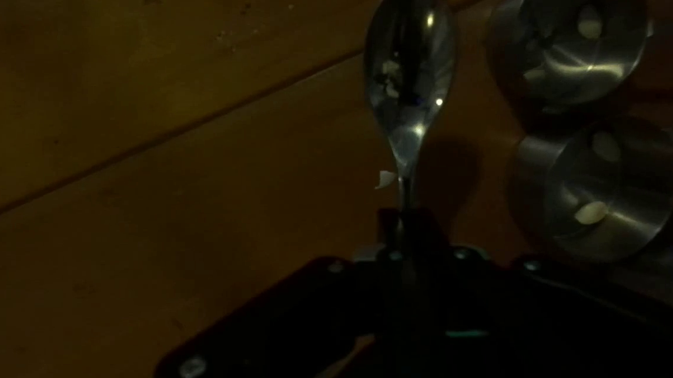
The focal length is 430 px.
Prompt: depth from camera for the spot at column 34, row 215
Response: 19.3 centimetres

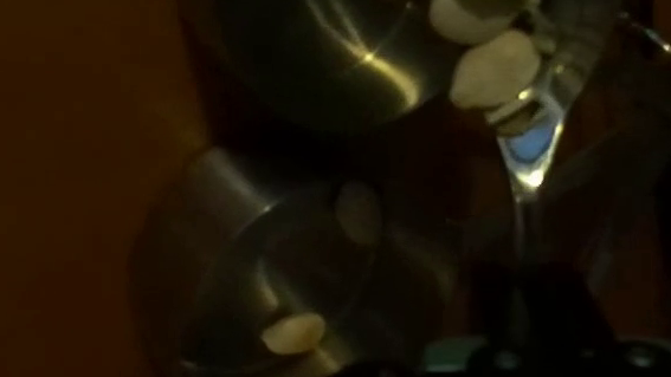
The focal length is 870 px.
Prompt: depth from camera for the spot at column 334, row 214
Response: 21.2 centimetres

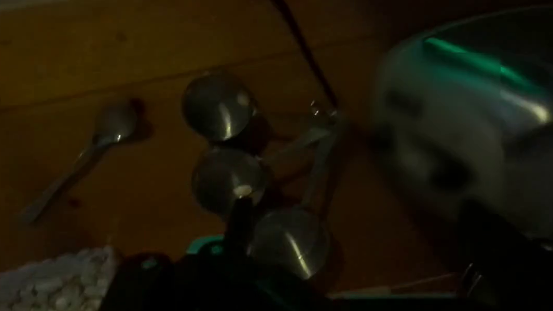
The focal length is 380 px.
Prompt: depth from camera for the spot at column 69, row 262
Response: 39.6 centimetres

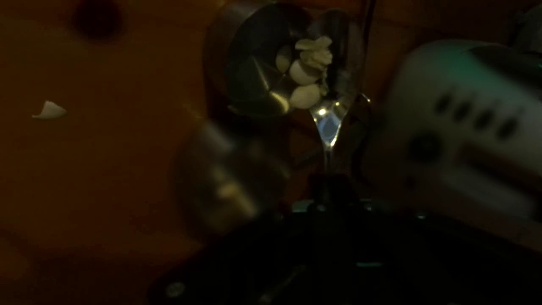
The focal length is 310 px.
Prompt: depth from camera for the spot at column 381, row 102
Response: 27.7 centimetres

